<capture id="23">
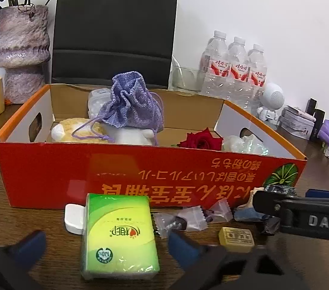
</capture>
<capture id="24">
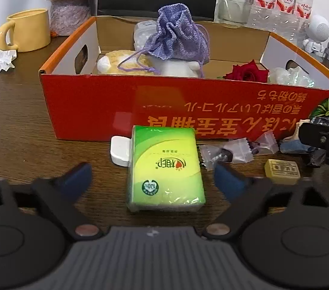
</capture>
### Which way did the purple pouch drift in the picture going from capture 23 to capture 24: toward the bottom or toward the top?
toward the top

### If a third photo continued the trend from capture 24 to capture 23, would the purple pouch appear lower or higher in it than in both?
lower

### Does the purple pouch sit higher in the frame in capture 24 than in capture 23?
yes

